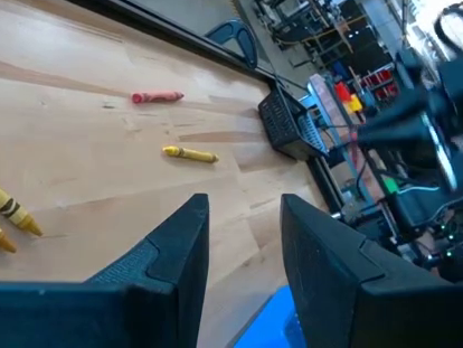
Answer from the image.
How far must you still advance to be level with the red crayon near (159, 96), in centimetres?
The red crayon near (159, 96) is 27.1 centimetres ahead.
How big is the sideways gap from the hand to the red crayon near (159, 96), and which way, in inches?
It comes to 2.7 inches to the left.
